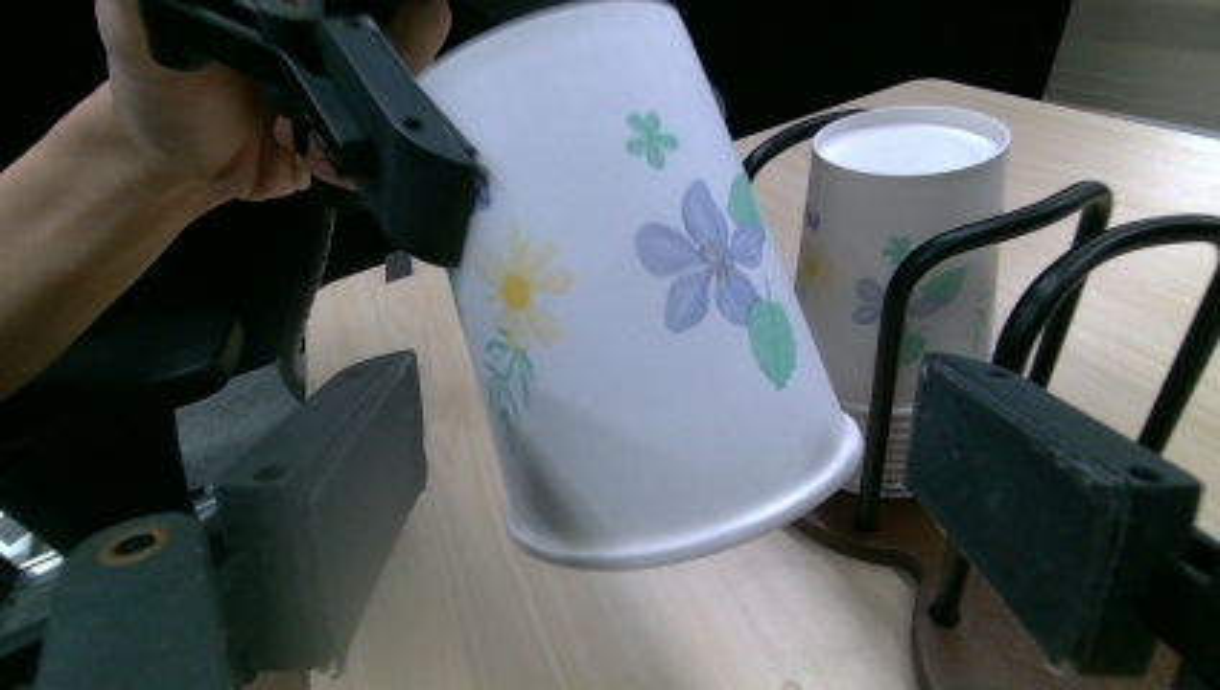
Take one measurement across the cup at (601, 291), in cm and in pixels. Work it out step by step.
Actual span: about 5.6 cm
Endpoints: (471, 348), (764, 222)
Span in the image = sqrt((764 - 471)^2 + (348 - 222)^2) = 319 px
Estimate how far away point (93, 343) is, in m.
0.350
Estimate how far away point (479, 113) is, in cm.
9.9
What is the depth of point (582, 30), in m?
0.097
